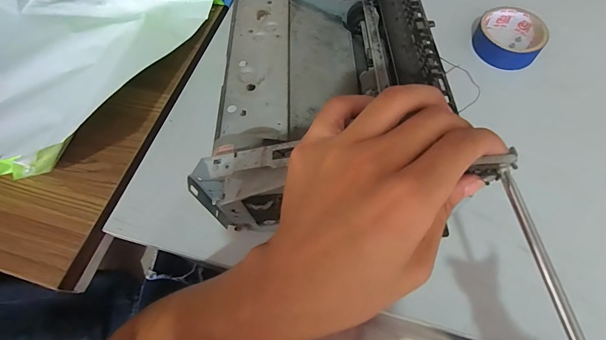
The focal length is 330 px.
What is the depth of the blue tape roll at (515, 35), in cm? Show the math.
Opposite edges: (471, 39), (548, 39)
True size ≈ 10.8 cm
Apparent size = 548 - 471 = 77 px
Depth = focal length * true size / apparent size = 330 * 10.8 / 77 = 46.3 cm
